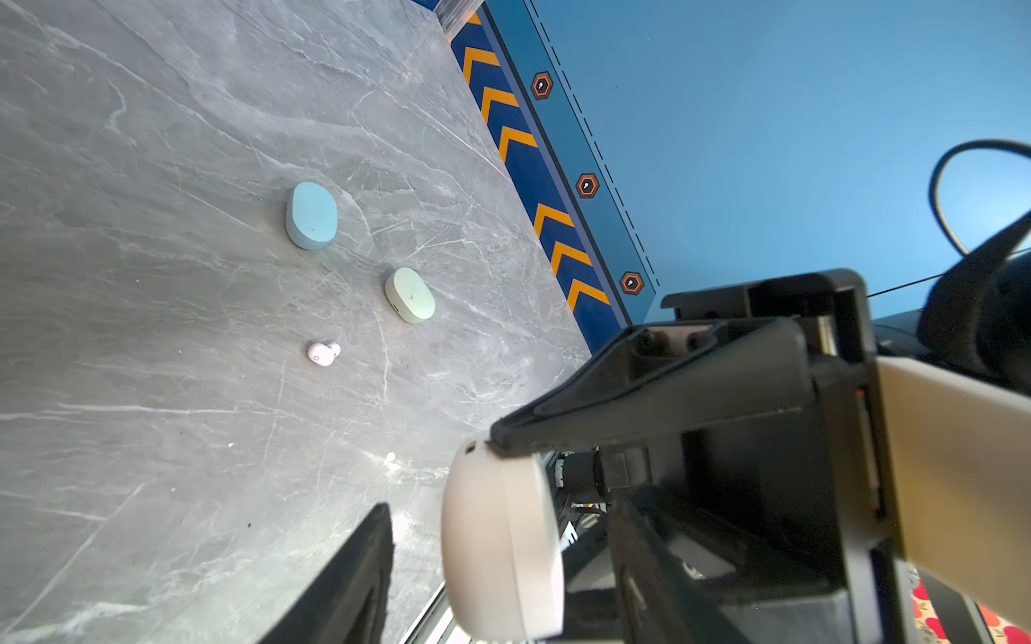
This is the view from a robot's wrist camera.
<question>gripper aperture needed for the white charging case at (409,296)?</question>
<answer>5.7 cm.</answer>
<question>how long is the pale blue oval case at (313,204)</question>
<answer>6.3 cm.</answer>
